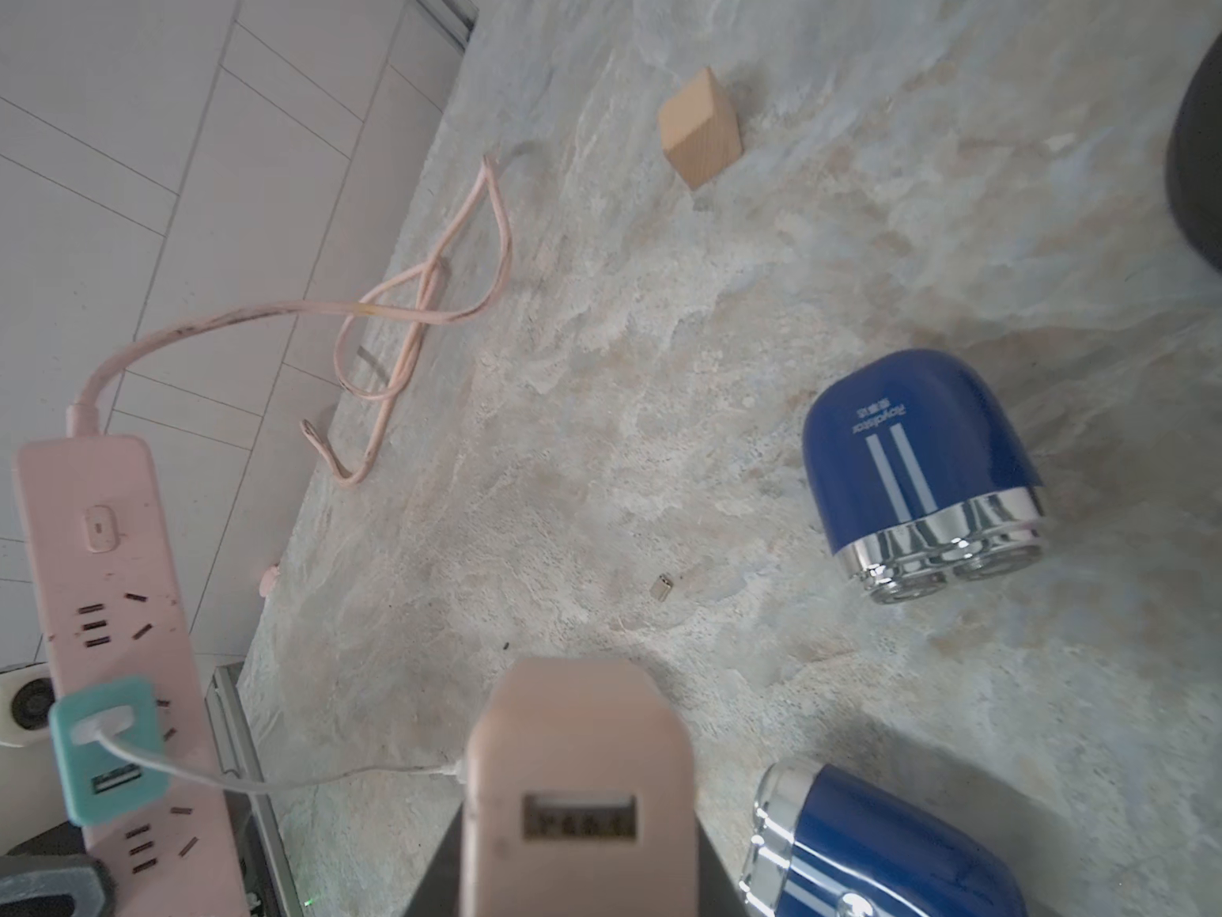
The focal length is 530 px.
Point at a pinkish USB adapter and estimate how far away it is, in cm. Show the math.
Pixel: (579, 789)
Edge pixels: (463, 803), (694, 803)
Span in pixels = 694 - 463 = 231 px
True span: about 2.9 cm
Distance = focal length * true span / span in pixels = 530 * 2.9 / 231 = 6.7 cm
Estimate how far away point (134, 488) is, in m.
0.234
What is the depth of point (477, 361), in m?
0.390
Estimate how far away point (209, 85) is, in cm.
48.0
